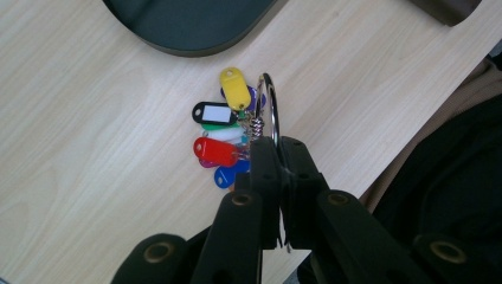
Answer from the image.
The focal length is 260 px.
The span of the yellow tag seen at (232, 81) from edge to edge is 0.021 meters.
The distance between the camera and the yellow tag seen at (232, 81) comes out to 0.235 meters.
